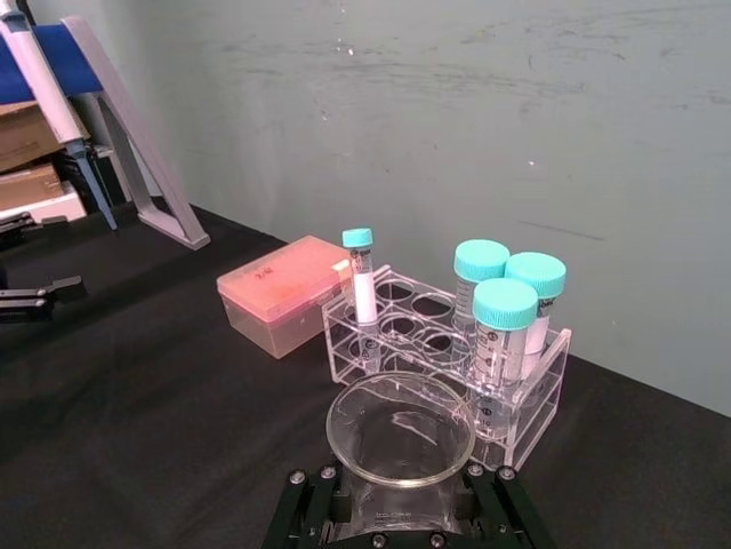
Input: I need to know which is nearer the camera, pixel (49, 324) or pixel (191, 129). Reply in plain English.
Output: From the camera's viewpoint, the closer of pixel (49, 324) and pixel (191, 129) is pixel (49, 324).
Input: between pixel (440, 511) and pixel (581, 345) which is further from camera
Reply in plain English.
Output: Of the pair pixel (440, 511) and pixel (581, 345), the one farther out is pixel (581, 345).
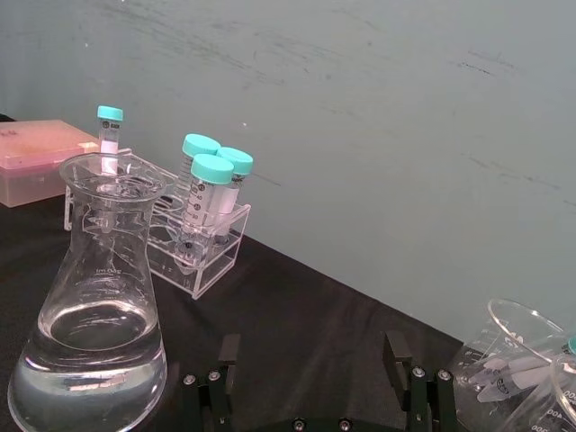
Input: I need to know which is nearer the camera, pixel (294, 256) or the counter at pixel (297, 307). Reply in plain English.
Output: From the camera's viewpoint, the closer of pixel (294, 256) and the counter at pixel (297, 307) is the counter at pixel (297, 307).
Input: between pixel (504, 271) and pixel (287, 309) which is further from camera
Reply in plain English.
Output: Of the pair pixel (504, 271) and pixel (287, 309), the one farther out is pixel (504, 271).
